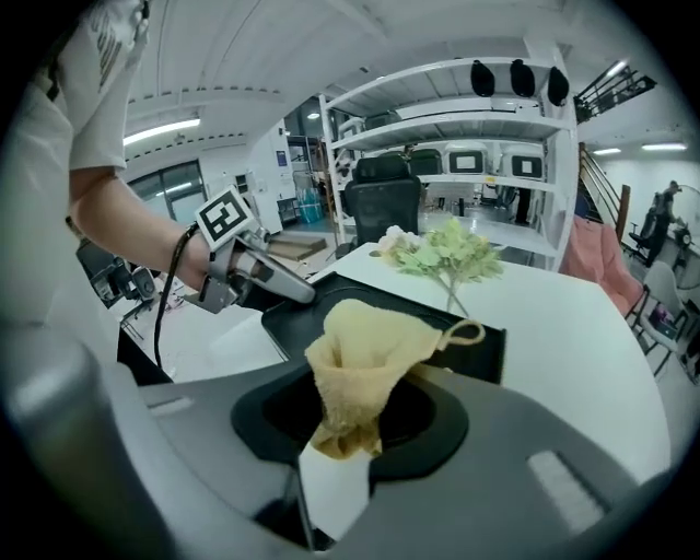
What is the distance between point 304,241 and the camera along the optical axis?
10.148 feet

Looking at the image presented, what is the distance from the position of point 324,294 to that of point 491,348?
21.2 centimetres

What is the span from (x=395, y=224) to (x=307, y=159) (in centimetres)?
527.7

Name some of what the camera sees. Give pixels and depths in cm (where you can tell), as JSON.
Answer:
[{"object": "cloth", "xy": [361, 351]}, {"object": "box", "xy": [307, 312], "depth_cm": 20.8}]

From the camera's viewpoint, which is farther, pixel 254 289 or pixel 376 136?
pixel 376 136

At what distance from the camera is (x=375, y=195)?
1069 mm

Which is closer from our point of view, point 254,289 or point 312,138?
point 254,289

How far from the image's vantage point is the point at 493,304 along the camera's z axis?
0.835 feet

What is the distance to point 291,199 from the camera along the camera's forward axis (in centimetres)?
440.4

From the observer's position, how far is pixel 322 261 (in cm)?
253.1

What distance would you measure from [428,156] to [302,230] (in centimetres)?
327.1

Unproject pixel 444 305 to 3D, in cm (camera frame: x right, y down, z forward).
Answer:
(17.0, 5.6, 28.0)

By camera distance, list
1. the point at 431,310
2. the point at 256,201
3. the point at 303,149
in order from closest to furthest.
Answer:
the point at 431,310, the point at 256,201, the point at 303,149

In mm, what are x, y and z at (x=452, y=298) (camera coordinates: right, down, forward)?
(194, 44, 292)

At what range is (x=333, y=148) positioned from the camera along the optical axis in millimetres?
1385

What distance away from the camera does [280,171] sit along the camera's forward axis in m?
3.95

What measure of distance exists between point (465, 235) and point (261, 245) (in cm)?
42.1

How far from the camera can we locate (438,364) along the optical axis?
0.13m
